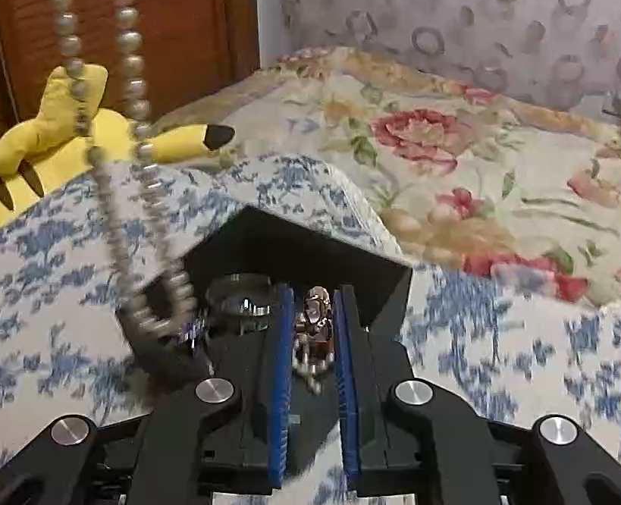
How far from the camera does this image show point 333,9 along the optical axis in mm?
2032

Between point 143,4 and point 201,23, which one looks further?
point 201,23

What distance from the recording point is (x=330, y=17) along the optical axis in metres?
2.065

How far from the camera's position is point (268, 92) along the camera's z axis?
48.38 inches

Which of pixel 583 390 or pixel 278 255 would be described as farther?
pixel 278 255

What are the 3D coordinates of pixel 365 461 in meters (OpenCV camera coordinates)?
(0.009, 0.035, 0.073)

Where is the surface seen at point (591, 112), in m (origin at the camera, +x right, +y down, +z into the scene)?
(1.250, -0.578, 1.736)

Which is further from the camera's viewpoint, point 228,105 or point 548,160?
point 228,105

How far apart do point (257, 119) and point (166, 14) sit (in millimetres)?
397

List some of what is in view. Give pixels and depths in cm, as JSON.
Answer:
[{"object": "flowered blanket", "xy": [467, 159], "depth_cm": 102.0}, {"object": "blue floral cloth", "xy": [543, 394], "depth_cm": 26.3}, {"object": "yellow plush toy", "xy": [65, 152], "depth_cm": 66.9}, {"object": "black jewelry box", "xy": [315, 258], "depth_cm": 31.5}]

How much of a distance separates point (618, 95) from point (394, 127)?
1263 mm

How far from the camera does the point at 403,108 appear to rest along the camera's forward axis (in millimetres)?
1229

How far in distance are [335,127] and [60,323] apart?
91.9 centimetres

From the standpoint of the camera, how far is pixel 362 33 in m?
2.042

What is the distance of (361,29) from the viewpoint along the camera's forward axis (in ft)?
6.660

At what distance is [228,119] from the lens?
1067 millimetres

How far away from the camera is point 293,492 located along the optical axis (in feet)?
0.758

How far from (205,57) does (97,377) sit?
3.943 ft
